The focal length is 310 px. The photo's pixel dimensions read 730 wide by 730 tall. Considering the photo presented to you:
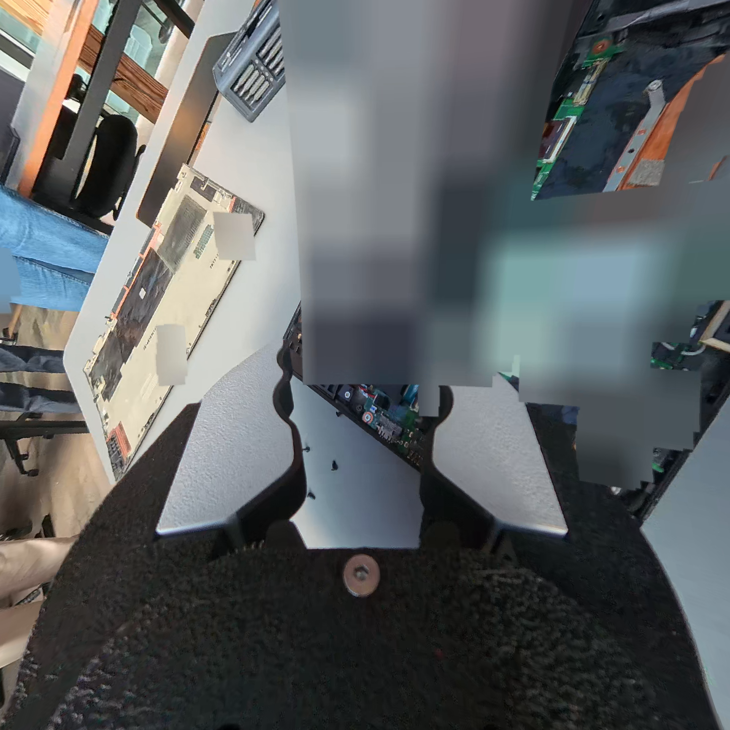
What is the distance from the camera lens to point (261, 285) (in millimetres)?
265

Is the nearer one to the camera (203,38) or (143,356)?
(143,356)

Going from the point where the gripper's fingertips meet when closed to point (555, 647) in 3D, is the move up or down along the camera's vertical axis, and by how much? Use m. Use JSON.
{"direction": "down", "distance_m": 0.049}

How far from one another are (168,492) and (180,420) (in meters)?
0.023

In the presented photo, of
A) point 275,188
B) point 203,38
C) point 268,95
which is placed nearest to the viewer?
point 275,188

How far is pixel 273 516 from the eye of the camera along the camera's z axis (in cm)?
6.9

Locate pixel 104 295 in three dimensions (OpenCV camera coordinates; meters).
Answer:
(-0.385, -0.102, 0.454)

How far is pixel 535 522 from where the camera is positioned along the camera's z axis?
6.0 cm

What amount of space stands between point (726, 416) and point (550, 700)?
0.132 metres

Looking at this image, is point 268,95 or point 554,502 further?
point 268,95

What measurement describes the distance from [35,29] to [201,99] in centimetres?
217.0

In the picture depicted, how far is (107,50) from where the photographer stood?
3.682ft

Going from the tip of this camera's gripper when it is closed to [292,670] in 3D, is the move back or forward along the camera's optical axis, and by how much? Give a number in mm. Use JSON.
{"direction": "back", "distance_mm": 103}

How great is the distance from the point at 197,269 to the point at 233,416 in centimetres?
30.0

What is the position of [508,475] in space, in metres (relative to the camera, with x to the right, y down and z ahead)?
(0.032, 0.025, 0.069)

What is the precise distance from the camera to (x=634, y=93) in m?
0.131

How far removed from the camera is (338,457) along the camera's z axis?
0.642 feet

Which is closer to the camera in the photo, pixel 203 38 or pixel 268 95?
pixel 268 95

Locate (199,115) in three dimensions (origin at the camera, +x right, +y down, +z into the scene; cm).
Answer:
(-20.9, -31.4, 38.5)

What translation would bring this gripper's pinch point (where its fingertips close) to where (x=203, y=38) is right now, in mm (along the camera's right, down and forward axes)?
(-220, -435, 274)

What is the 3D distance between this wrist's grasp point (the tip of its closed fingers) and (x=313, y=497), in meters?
0.117

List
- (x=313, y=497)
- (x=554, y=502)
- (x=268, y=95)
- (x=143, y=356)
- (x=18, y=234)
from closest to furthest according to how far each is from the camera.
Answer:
1. (x=554, y=502)
2. (x=313, y=497)
3. (x=268, y=95)
4. (x=143, y=356)
5. (x=18, y=234)

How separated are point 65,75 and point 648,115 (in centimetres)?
172.3

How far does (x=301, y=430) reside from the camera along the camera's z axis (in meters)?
0.215

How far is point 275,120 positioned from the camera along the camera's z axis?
0.293 m

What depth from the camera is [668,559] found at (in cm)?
11.3

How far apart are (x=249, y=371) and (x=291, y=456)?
0.041 meters
